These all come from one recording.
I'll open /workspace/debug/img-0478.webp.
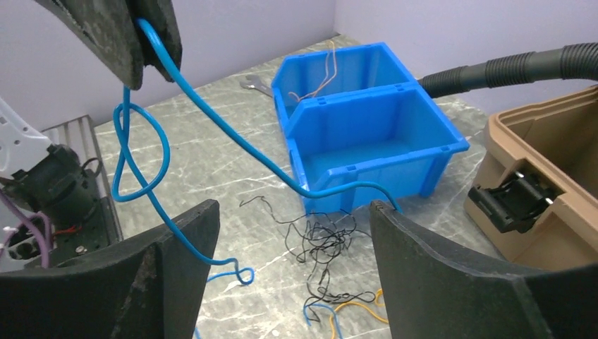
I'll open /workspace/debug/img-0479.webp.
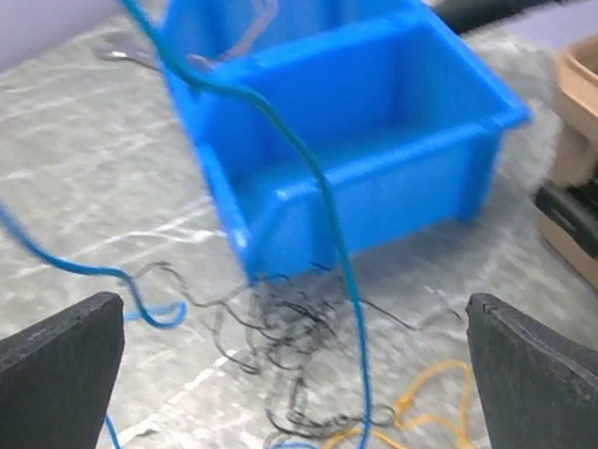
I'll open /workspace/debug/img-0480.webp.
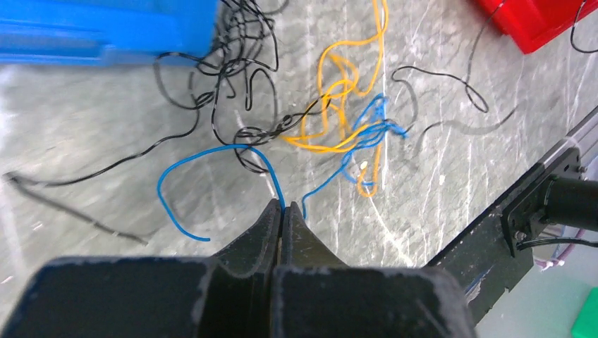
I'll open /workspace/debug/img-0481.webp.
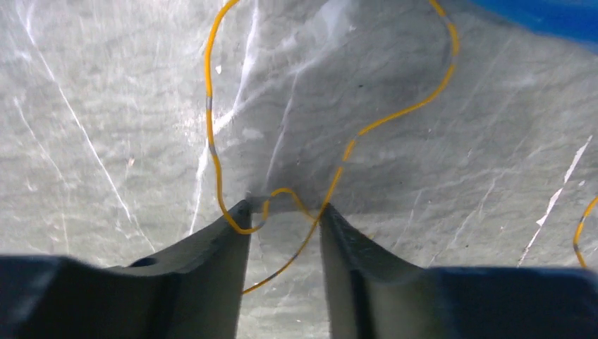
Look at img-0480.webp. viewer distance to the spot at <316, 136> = 9 inches.
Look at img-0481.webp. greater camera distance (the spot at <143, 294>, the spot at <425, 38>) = The spot at <425, 38>.
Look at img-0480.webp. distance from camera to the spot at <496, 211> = 14 inches.
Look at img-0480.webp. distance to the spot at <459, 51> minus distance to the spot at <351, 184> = 2 inches.
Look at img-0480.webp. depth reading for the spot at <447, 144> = 12 inches.
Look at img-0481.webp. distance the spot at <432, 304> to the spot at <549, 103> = 5 inches.
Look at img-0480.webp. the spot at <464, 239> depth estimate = 13 inches.
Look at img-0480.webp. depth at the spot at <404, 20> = 11 inches.
